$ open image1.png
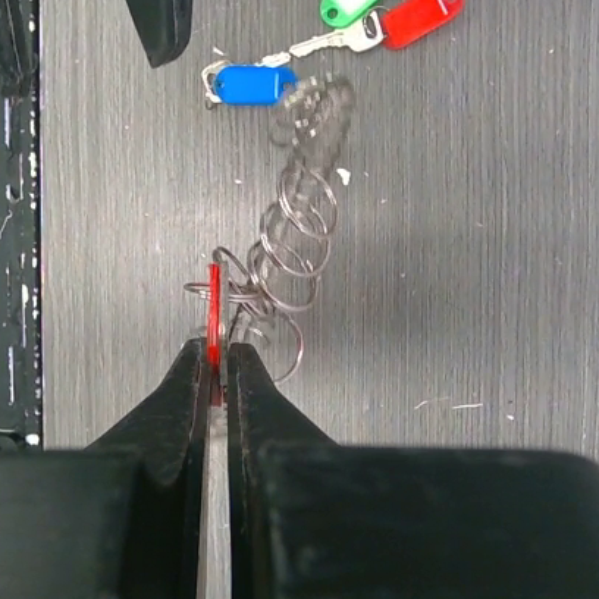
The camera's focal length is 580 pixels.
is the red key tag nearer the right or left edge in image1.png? right
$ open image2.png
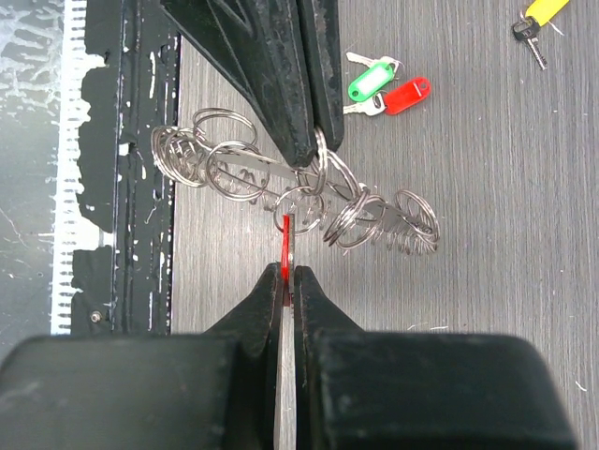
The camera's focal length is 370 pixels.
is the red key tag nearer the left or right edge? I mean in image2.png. right
